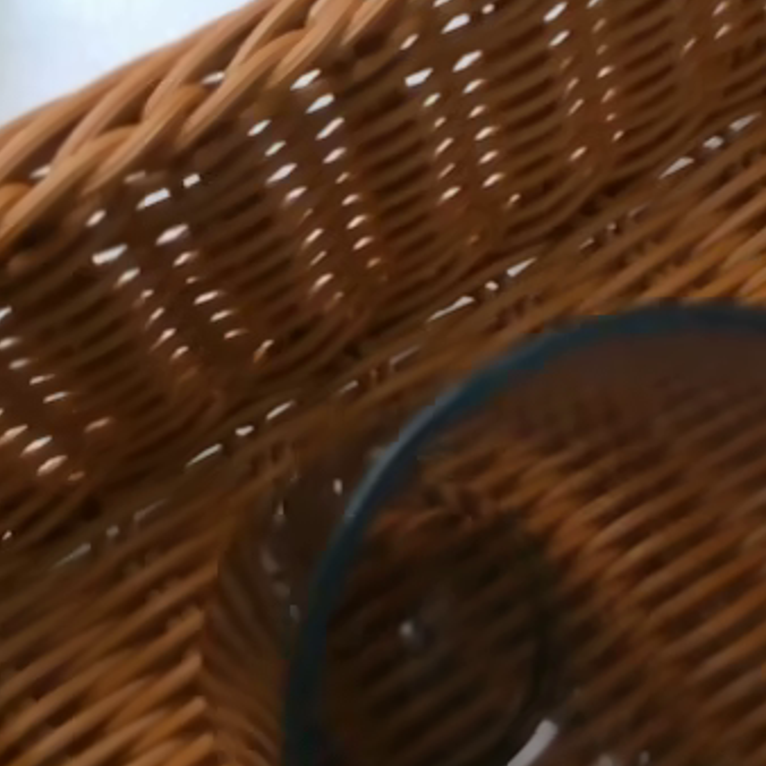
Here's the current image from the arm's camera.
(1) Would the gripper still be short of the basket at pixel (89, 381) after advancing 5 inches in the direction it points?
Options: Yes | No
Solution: No
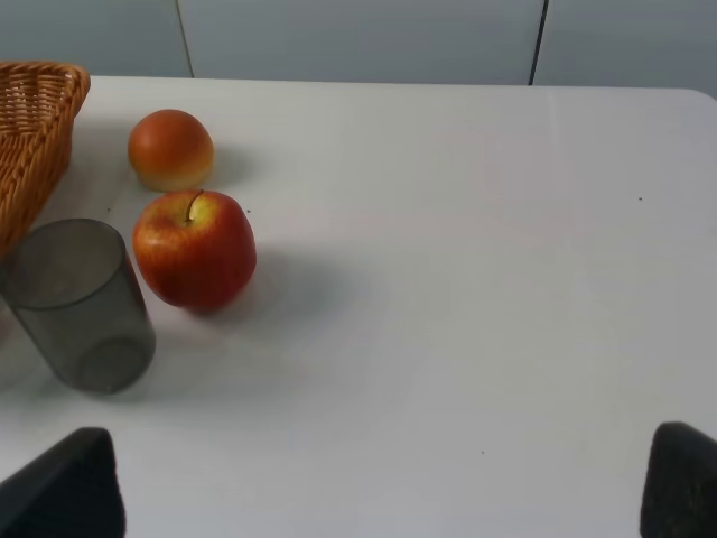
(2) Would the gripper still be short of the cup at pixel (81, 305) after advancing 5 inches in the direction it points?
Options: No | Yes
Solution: Yes
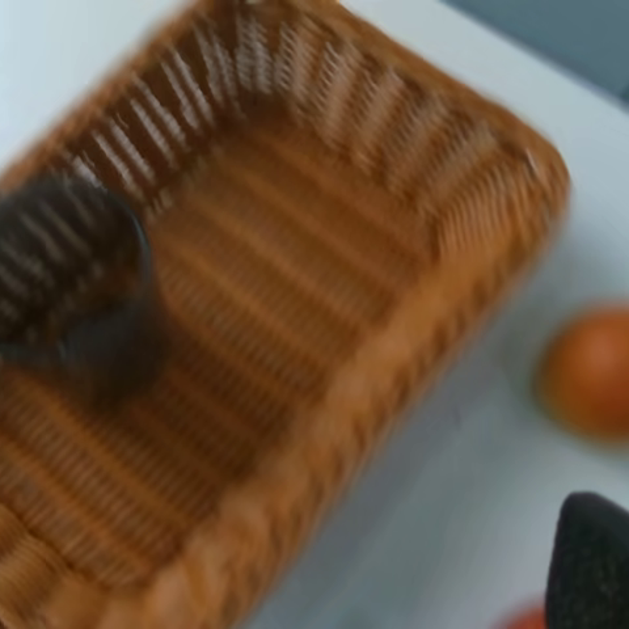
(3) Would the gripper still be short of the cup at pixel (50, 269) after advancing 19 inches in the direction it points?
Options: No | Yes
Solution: No
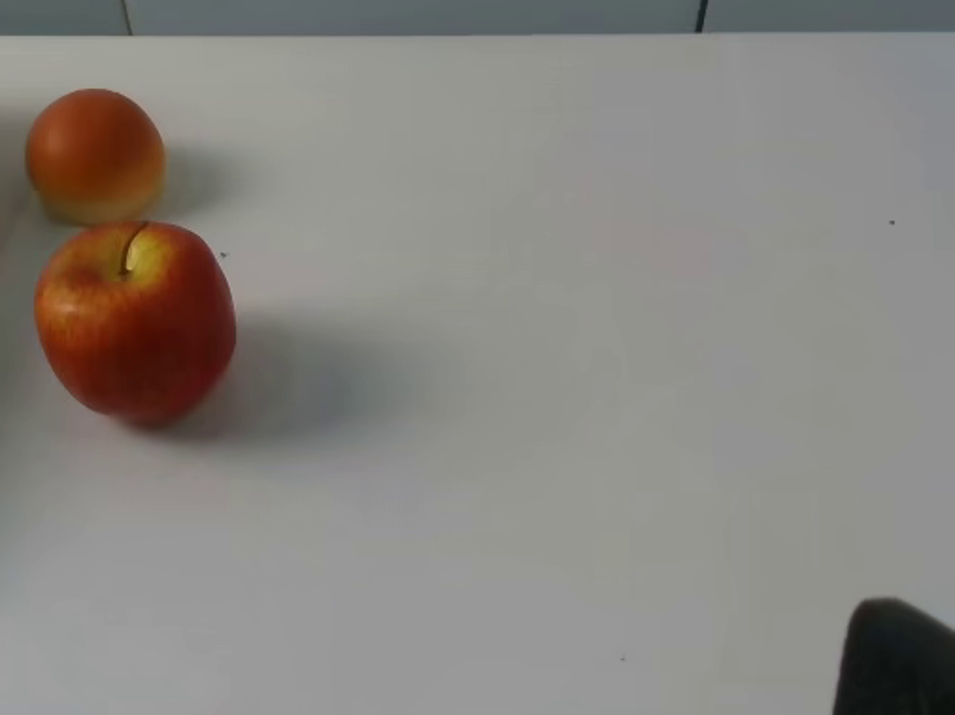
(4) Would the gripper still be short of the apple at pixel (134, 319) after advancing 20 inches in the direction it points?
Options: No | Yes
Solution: No
